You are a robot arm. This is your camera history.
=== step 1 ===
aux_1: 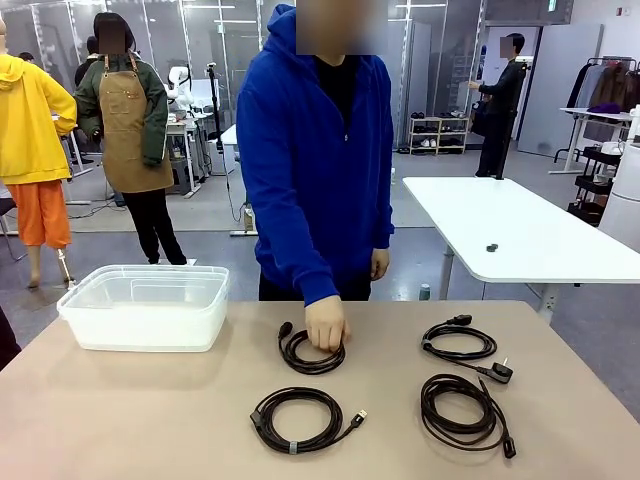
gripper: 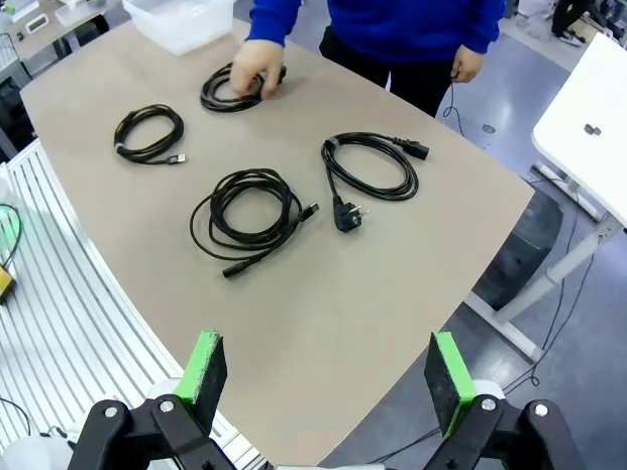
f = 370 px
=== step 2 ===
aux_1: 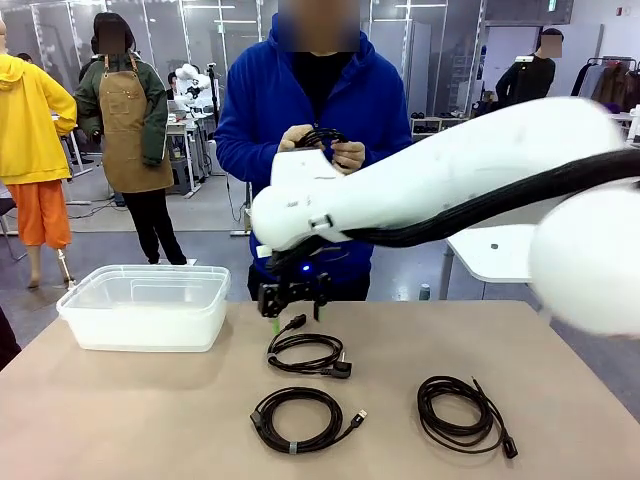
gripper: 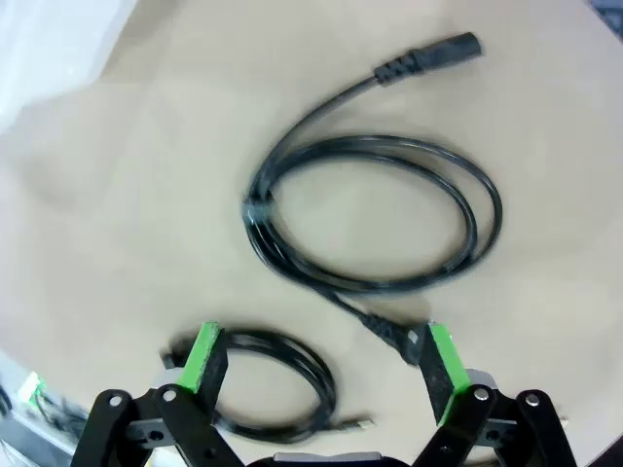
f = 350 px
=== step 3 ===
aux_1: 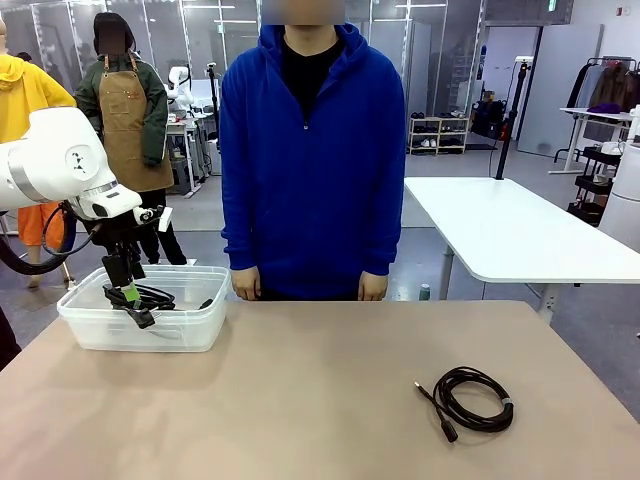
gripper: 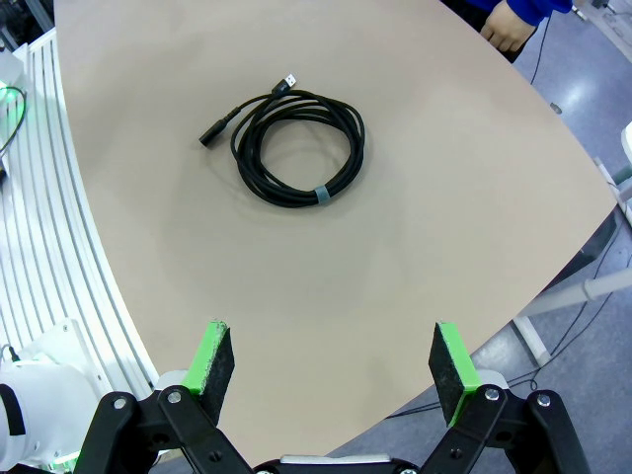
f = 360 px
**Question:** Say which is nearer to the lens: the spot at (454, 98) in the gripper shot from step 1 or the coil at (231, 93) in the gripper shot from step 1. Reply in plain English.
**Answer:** Should be the coil at (231, 93) in the gripper shot from step 1.

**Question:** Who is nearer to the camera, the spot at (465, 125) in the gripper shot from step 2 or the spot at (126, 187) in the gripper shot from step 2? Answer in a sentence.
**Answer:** It looks like the spot at (465, 125) in the gripper shot from step 2 is nearer.

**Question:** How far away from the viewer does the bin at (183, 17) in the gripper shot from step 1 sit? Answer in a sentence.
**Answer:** The camera is 0.677 metres from the bin at (183, 17) in the gripper shot from step 1.

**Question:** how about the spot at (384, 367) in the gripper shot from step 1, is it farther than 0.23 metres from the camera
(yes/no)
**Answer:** Yes.

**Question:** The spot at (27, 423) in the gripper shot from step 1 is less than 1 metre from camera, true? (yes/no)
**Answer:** Yes.

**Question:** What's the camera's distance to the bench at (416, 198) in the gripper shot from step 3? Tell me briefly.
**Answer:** Somewhere near 0.365 metres.

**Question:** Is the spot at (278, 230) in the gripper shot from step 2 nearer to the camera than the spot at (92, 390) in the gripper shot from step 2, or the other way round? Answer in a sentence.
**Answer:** I'd say the spot at (278, 230) in the gripper shot from step 2.

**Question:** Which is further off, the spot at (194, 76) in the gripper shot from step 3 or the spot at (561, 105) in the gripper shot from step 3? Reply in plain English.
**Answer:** Looks like the spot at (561, 105) in the gripper shot from step 3.

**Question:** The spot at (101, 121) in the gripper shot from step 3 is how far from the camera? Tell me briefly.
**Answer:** About 0.390 metres from the camera.

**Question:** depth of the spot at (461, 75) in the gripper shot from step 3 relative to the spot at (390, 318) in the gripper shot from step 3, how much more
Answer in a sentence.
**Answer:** The spot at (461, 75) in the gripper shot from step 3 is farther by 0.093 metres.

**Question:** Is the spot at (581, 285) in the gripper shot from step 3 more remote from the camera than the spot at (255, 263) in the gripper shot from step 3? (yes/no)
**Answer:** Yes.

